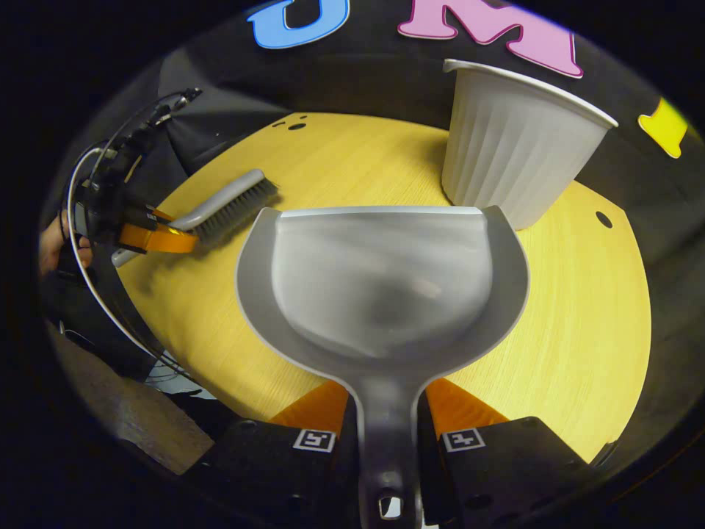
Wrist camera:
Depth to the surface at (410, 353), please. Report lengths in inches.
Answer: 5.7 in from the camera.
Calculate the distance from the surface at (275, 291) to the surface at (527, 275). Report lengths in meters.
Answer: About 0.178 m, straight-line.
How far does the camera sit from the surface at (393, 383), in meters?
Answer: Depth: 0.107 m.
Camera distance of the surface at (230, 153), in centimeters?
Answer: It's about 49.6 cm away.
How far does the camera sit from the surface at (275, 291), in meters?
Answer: It's 0.173 m away.
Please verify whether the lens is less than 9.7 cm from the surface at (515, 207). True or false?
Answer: false
